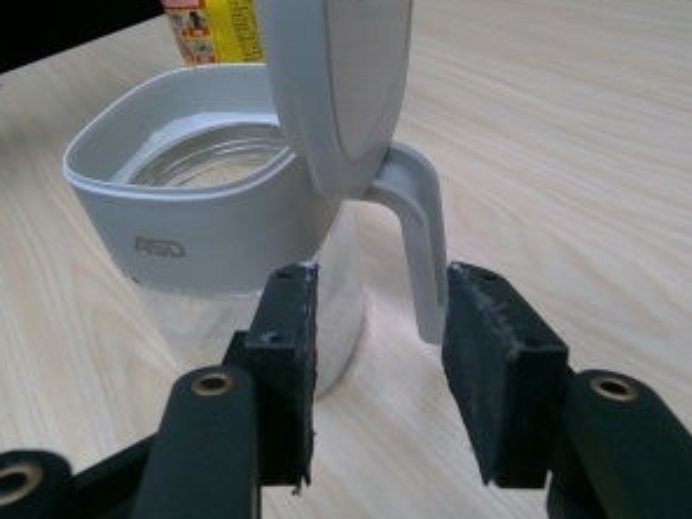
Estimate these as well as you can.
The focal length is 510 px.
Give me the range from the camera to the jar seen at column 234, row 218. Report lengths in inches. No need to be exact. 5 in.
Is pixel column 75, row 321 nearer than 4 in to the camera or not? No.
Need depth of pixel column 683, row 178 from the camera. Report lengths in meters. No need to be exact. 0.27 m.
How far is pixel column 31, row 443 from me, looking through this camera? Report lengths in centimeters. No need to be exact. 20 cm.
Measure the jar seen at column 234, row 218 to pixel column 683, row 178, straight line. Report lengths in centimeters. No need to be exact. 25 cm.
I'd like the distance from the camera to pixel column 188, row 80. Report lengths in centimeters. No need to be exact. 18 cm.
